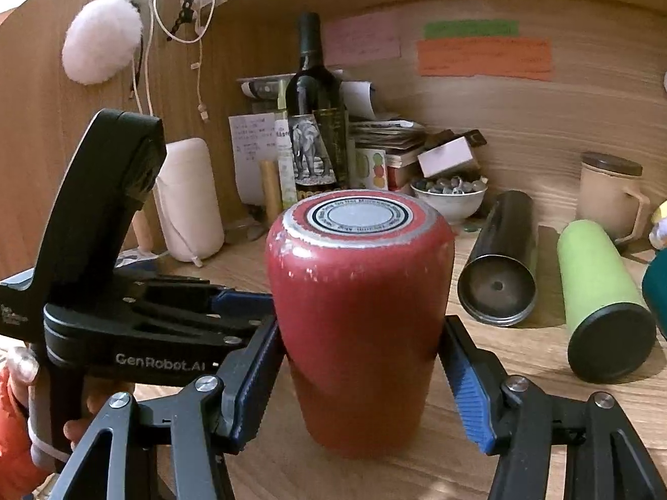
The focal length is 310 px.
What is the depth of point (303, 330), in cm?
9.1
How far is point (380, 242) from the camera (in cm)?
8.2
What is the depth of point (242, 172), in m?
0.475
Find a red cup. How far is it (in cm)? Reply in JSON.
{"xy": [360, 329], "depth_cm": 8.5}
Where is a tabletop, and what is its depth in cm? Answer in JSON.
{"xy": [449, 478], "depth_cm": 12.1}
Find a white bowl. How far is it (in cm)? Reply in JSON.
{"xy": [449, 202], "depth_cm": 38.6}
